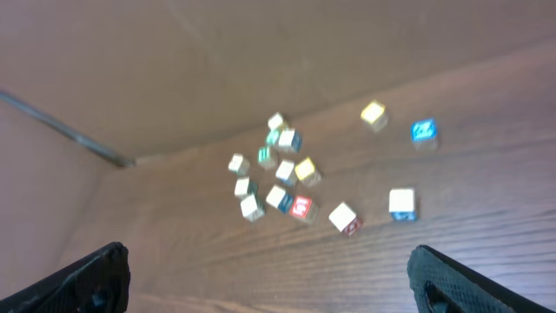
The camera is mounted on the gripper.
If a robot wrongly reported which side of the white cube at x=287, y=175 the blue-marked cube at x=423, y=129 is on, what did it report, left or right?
Left.

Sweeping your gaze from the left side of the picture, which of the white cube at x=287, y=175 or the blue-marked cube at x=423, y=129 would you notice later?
The blue-marked cube.

